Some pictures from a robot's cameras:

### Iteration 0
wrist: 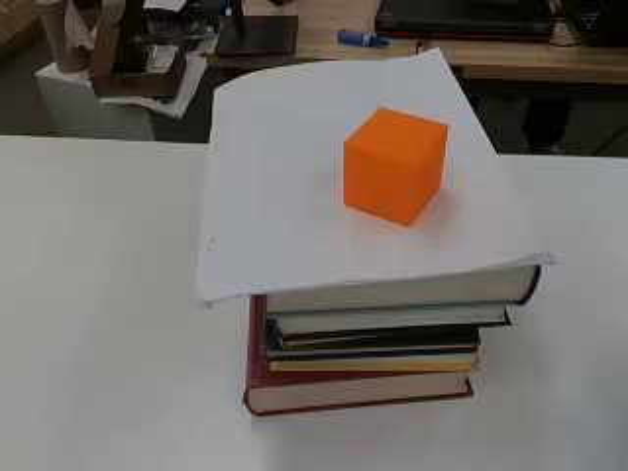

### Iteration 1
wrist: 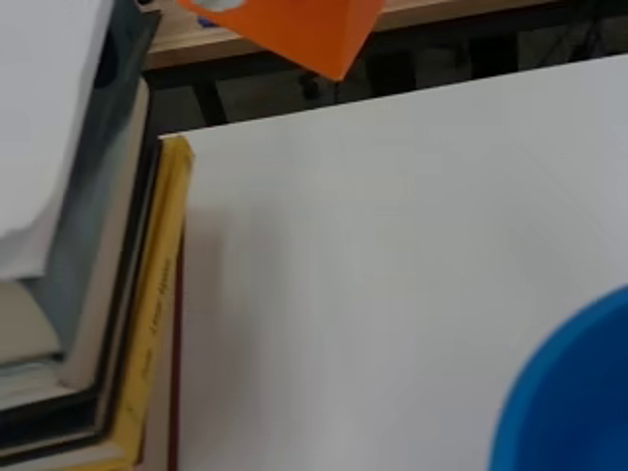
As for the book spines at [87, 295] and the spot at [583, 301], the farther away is the spot at [583, 301].
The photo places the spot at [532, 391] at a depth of 17 centimetres.
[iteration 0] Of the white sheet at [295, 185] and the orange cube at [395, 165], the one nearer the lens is the orange cube.
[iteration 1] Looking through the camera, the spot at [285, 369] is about 32 centimetres away.
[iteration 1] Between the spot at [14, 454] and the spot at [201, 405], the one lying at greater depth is the spot at [201, 405].
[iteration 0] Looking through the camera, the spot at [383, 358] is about 43 centimetres away.
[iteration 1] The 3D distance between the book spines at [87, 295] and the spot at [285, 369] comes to 14 centimetres.
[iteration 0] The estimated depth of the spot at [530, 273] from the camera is 37 centimetres.
